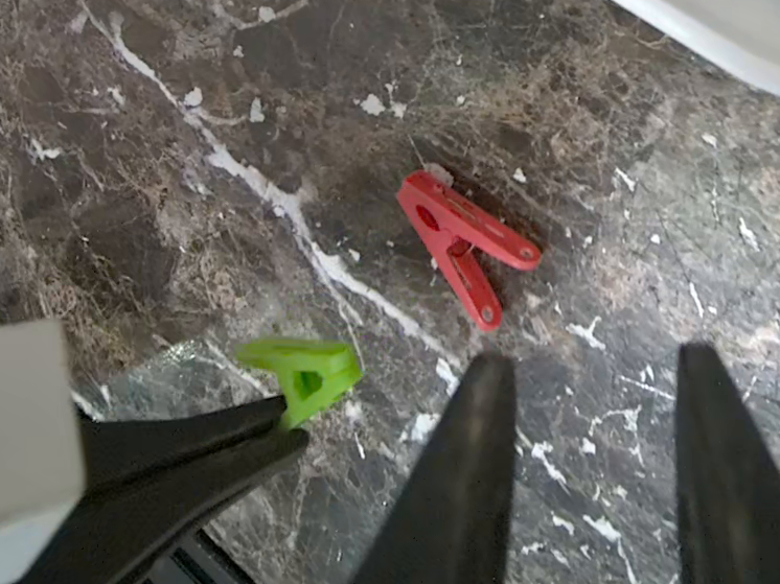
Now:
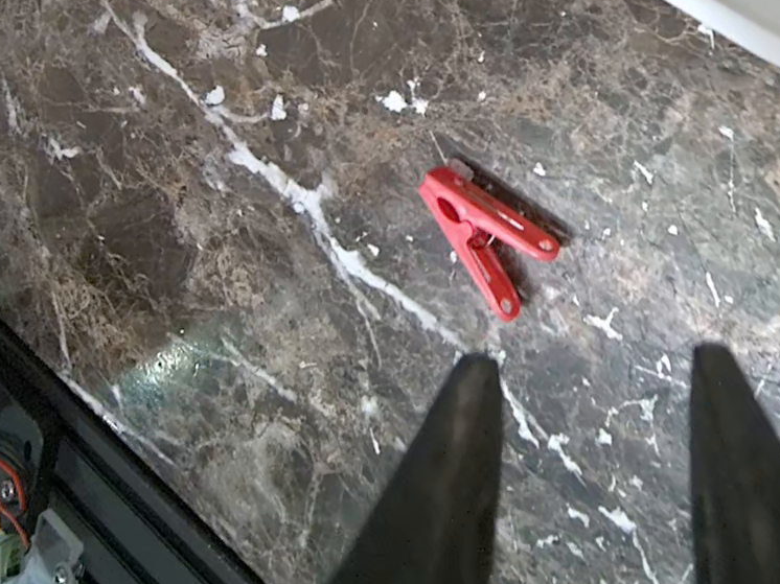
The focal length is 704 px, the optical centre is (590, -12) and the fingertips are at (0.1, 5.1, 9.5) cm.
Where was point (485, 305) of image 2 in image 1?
[466, 312]
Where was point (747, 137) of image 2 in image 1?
[730, 145]
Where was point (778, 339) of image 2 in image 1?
[763, 351]
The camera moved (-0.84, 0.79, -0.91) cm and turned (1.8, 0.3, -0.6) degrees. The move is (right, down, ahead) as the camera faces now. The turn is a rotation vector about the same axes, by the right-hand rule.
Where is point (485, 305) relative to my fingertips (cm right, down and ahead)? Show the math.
Match in image 1: (466, 312)
Lens distortion: small
With the camera's turn undone = (466, 312) rotated by (-1.8, -0.3, 0.6) degrees = (457, 338)
Shift in y = 338 − 305 = 33 px
Pixels from centre = 338 − (-12) = 350 px
Depth = (focal length × move down − pixels from centre × move ahead) / shift = (704 × 0.79 − 350 × (-0.91)) / 33 = (556.16 − (-318.5)) / 33 = 874.66 / 33 = 26.5 cm
Right of the camera ≈ -4.0 cm
Down from the camera ≈ 11.1 cm
From the fingertips = (right, down, depth) − fingertips = (-4.0, 11.1, 26.5) − (0.1, 5.1, 9.5) = (-4.1, 6.0, 17.0) cm
Would the fingertips close on that exact spot? no
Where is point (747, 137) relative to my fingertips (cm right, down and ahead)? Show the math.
Match in image 1: (730, 145)
Lens distortion: small
With the camera's turn undone = (730, 145) rotated by (-1.8, -0.3, 0.6) degrees = (725, 170)
Shift in y = 170 − 137 = 33 px
Pixels from centre = 170 − (-12) = 182 px
Depth = (focal length × move down − pixels from centre × move ahead) / shift = (704 × 0.79 − 182 × (-0.91)) / 33 = (556.16 − (-165.62)) / 33 = 721.78 / 33 = 21.9 cm
Right of the camera ≈ 4.9 cm
Down from the camera ≈ 4.3 cm
From the fingertips = (right, down, depth) − fingertips = (4.9, 4.3, 21.9) − (0.1, 5.1, 9.5) = (4.8, -0.8, 12.4) cm
Would the fingertips close on that exact spot? no
